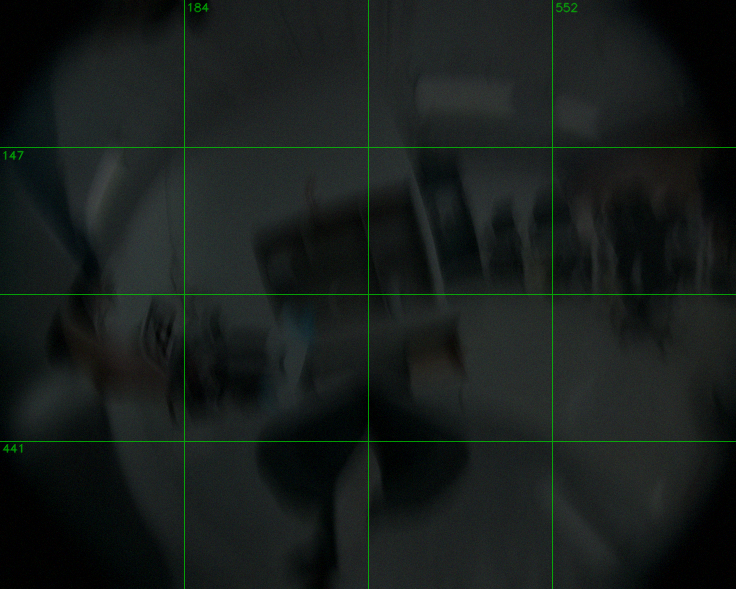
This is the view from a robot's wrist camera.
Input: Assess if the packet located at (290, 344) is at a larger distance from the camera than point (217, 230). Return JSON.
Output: {"answer": false}
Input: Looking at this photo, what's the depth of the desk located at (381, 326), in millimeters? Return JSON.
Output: {"answer_mm": 714}
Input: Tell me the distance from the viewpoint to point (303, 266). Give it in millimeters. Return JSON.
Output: {"answer_mm": 854}
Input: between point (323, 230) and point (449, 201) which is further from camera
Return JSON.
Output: {"answer": "point (449, 201)"}
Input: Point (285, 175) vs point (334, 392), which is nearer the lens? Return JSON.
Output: {"answer": "point (334, 392)"}
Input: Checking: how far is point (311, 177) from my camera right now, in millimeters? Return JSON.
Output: {"answer_mm": 870}
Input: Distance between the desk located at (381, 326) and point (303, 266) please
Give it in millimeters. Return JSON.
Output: {"answer_mm": 498}
